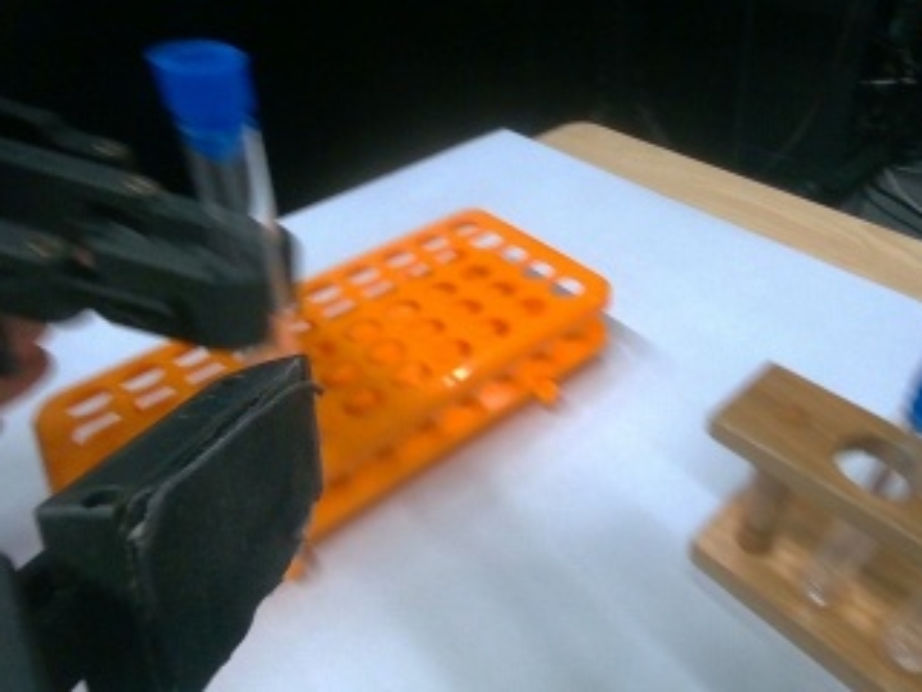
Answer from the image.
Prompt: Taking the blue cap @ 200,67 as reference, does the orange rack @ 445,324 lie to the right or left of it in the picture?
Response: Right.

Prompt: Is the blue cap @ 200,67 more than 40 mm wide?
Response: No.

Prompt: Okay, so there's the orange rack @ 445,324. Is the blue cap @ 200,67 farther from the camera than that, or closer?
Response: Closer.

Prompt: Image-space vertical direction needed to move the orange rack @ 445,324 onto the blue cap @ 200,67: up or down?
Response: Up.

